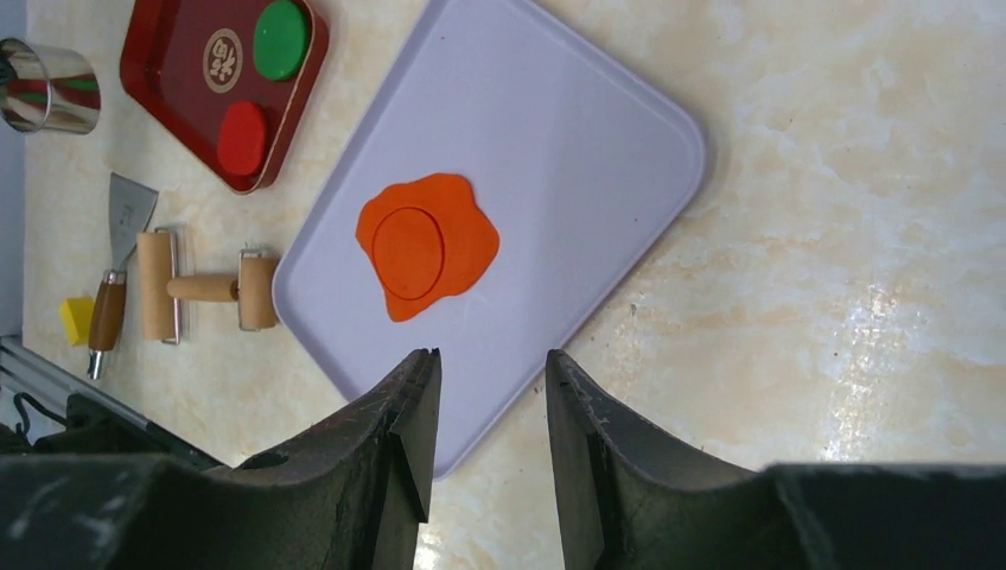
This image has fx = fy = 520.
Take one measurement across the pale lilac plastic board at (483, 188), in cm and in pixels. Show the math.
True size ~ 31.2 cm
Edge pixels: (325, 371), (601, 53)
Size in pixels = sqrt((601 - 325)**2 + (371 - 53)**2) = 421 px
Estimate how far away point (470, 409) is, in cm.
36.3
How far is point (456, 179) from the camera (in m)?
0.35
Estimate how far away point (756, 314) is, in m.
0.28
